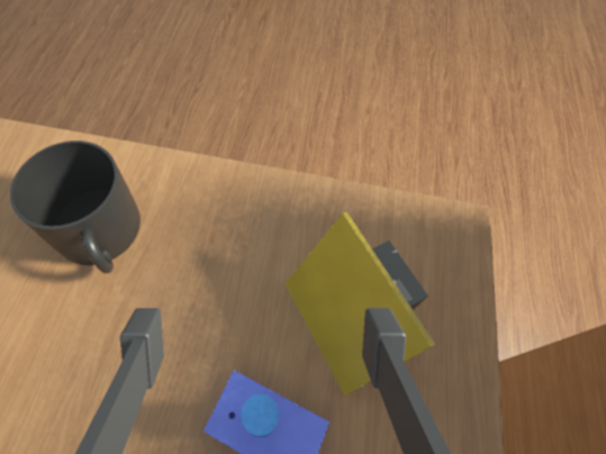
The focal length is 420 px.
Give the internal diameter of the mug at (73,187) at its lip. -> 8.8 cm.
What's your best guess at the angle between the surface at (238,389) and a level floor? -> 0°.
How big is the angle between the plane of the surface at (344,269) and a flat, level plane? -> 67°.
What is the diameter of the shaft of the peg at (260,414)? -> 2.6 cm.
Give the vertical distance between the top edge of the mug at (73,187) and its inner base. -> 8.3 cm.
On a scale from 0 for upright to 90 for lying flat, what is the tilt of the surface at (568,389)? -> 0°.
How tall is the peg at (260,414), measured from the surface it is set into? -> 6.6 cm.
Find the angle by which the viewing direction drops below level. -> 63°.
